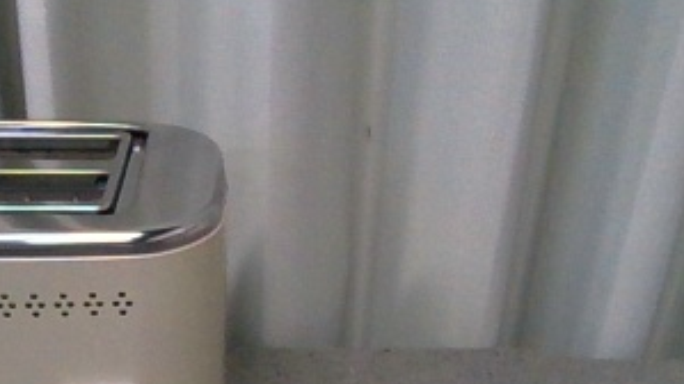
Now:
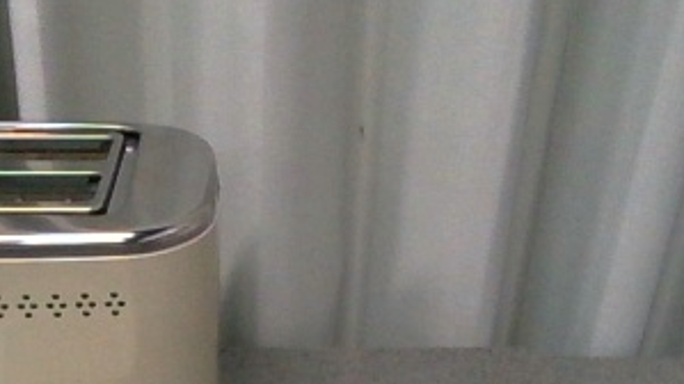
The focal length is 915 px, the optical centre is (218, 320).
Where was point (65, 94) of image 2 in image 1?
[72, 93]
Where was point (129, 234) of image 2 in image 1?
[136, 233]
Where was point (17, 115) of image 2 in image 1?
[24, 113]
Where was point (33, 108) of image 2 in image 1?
[40, 106]
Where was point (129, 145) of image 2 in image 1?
[136, 144]
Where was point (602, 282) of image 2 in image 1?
[609, 283]
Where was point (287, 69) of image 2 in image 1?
[294, 69]
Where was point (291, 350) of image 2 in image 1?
[297, 351]
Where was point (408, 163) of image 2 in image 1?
[414, 163]
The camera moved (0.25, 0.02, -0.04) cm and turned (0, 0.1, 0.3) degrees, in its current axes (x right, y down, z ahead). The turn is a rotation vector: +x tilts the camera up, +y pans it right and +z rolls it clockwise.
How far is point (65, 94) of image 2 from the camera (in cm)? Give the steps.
In image 1: (72, 93)
Lens distortion: small
Corrected for the turn = (72, 93) rotated by (0, -0.1, -0.3) degrees = (69, 94)
Disparity in x = 69 - 65 = 4 px, too small to triangulate
Depth by eye ≈ 59.8 cm
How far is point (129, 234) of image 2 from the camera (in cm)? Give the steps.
In image 1: (136, 233)
Lens distortion: small
Corrected for the turn = (136, 233) rotated by (0, -0.1, -0.3) degrees = (134, 233)
Disparity in x = 134 - 129 = 5 px, too small to triangulate
Depth by eye ≈ 41.0 cm
